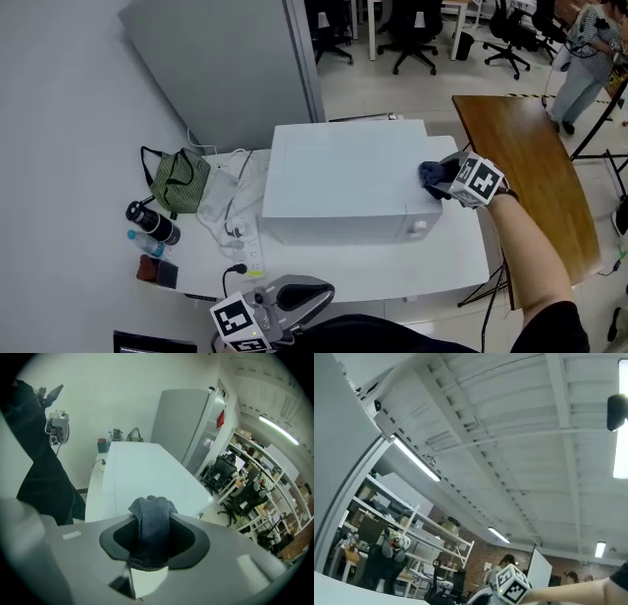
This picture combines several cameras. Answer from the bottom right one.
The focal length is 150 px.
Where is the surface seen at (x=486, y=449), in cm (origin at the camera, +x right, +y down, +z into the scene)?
(23.8, -48.8, 264.3)

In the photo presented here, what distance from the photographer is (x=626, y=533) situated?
2047mm

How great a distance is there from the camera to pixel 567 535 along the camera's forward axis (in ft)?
11.315

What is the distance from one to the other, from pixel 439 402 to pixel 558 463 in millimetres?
1835

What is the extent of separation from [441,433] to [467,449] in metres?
0.633

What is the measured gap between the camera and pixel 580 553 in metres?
3.237

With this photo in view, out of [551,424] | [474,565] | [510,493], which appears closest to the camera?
[551,424]

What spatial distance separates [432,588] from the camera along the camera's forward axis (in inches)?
94.16

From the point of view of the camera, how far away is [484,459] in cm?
276.8

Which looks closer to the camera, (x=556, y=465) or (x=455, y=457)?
(x=556, y=465)

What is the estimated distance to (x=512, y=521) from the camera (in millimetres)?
4156

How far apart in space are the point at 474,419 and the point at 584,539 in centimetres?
377.0

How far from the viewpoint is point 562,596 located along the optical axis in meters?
0.278

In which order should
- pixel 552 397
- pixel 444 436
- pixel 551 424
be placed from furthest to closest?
pixel 444 436 > pixel 551 424 > pixel 552 397

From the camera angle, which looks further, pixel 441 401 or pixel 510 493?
pixel 510 493

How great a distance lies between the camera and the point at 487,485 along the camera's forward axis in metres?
3.377

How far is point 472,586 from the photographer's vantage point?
4.135 meters

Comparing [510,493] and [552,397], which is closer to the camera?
[552,397]

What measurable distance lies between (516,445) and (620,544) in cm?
379.2

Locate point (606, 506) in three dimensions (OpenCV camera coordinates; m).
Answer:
(2.358, 0.355, 1.979)

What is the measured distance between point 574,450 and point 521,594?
199.8 centimetres

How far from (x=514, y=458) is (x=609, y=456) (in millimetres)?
1415

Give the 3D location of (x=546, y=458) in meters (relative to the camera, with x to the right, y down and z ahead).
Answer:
(1.054, -0.351, 2.087)
